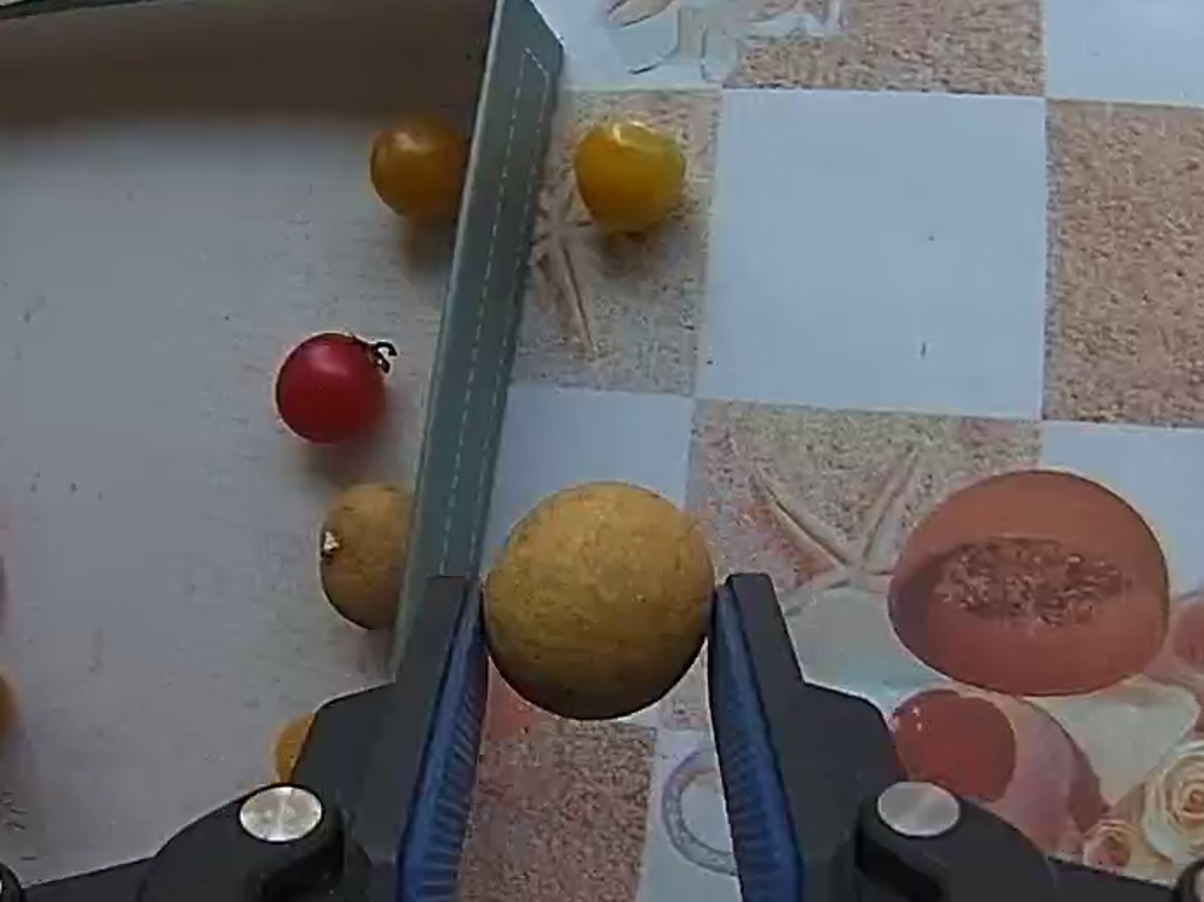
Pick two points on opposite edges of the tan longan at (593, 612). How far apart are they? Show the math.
Actual size: about 2.7 cm
Edges: (573, 718), (618, 483)
Apparent size = sqrt((618 - 573)^2 + (718 - 483)^2) = 239 px
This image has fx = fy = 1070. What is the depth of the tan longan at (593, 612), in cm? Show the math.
Depth = focal length * actual size / apparent size = 1070 * 2.7 / 239 = 12.1 cm
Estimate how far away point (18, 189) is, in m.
0.265
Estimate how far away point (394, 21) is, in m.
0.218
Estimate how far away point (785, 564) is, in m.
0.192
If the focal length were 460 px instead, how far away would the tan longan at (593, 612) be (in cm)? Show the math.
Depth = focal length * actual size / apparent size = 460 * 2.7 / 239 = 5.2 cm
